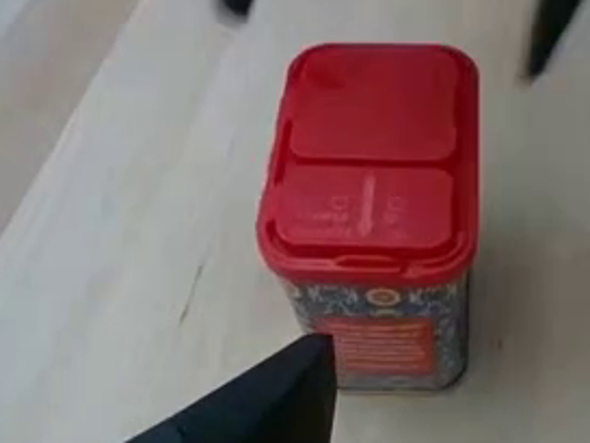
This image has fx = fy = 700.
Measured from the camera, pixel (433, 160) is 15.3 cm away.
Of pixel (234, 426) and pixel (588, 104), nearest the camera position is pixel (234, 426).
Pixel (588, 104) lies at a distance from pixel (46, 143) of about 20.7 cm.
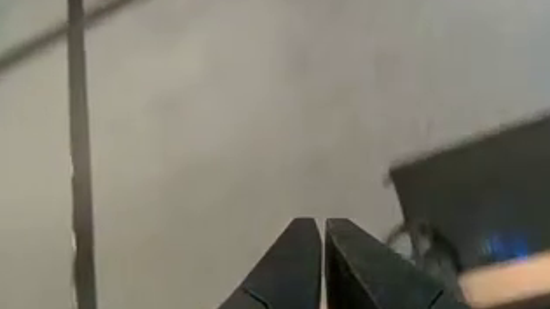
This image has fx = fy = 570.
Measured from the camera, pixel (42, 245) is 156.8 cm away.
Of pixel (100, 299) and pixel (542, 121), nearest the camera position is pixel (542, 121).
Pixel (463, 164) lies at a distance from pixel (542, 121) of about 10.0 cm.
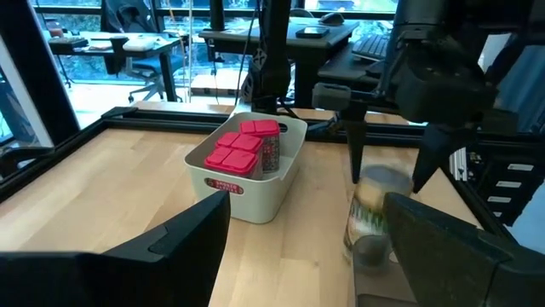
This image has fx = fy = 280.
Measured from the camera, pixel (326, 217) is 40.1 cm away.
Of pixel (57, 93) and pixel (295, 194), nearest the camera position is pixel (295, 194).
Pixel (328, 262) lies at a distance from pixel (283, 237) of about 6.5 cm.
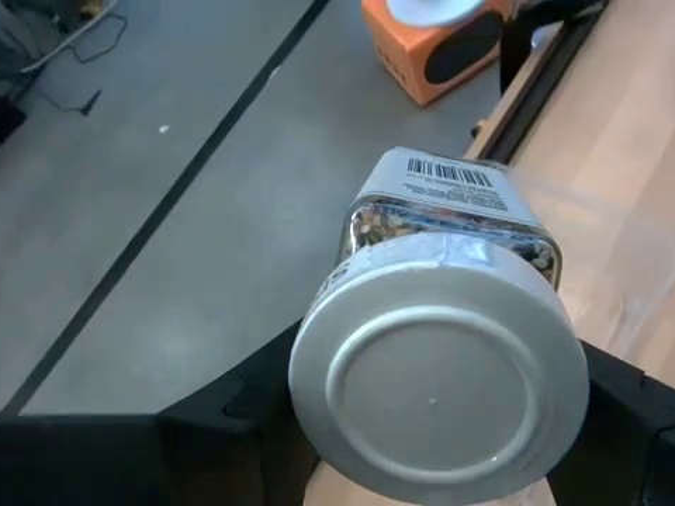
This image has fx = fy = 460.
Measured from the camera, pixel (397, 253) is 6.8 cm away.
Of pixel (173, 208) and pixel (83, 122), nearest the camera position is pixel (173, 208).
Pixel (83, 122) lies at a distance from pixel (269, 274) of about 123.3 cm.
